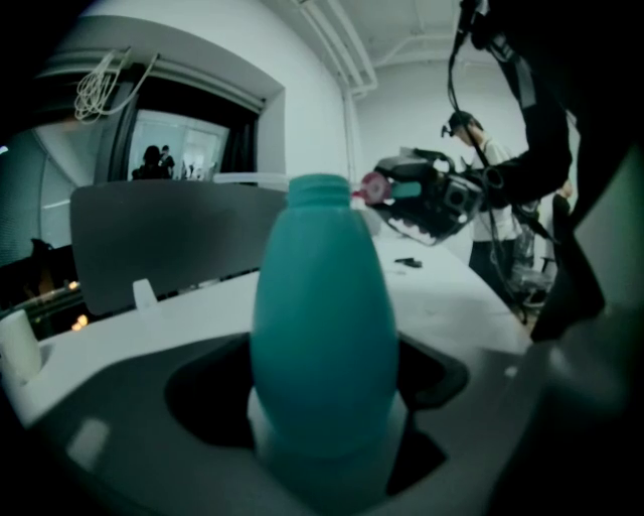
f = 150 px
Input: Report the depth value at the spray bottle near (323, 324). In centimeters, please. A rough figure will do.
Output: 5
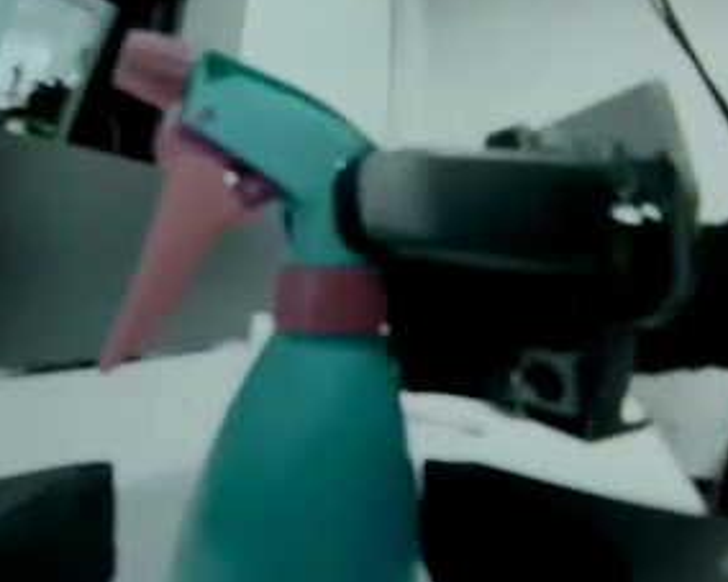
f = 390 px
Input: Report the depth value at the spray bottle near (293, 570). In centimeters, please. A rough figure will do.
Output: 7
